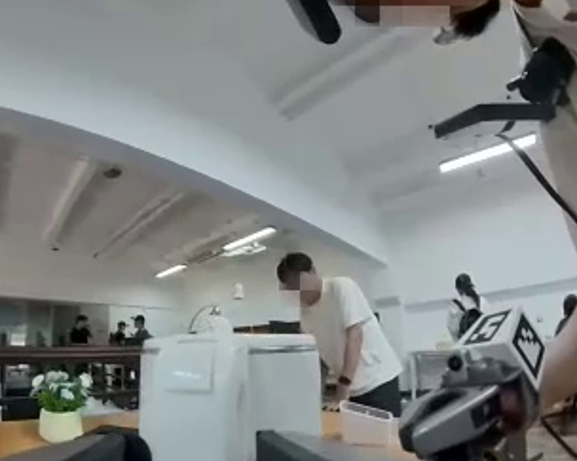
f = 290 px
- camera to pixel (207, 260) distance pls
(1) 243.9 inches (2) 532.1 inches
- 1
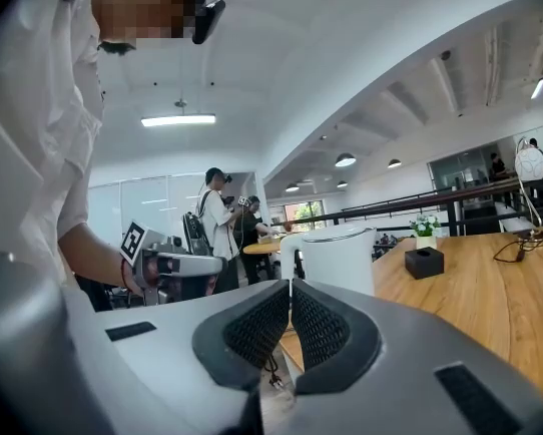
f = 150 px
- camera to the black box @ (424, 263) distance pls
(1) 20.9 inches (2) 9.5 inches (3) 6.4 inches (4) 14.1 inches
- 4
